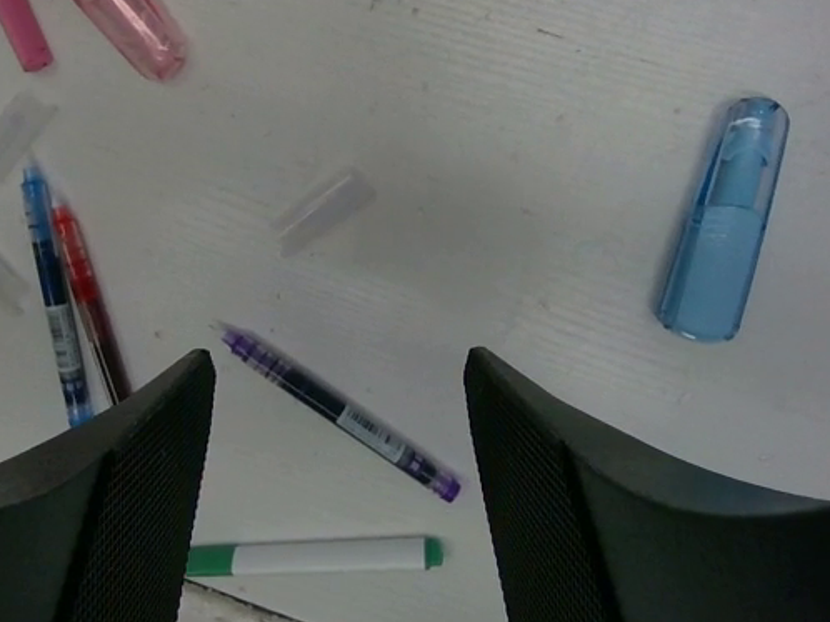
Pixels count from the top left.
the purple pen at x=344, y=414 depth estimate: 26.6 centimetres.
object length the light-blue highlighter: 8.5 centimetres.
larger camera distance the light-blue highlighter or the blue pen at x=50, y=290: The blue pen.
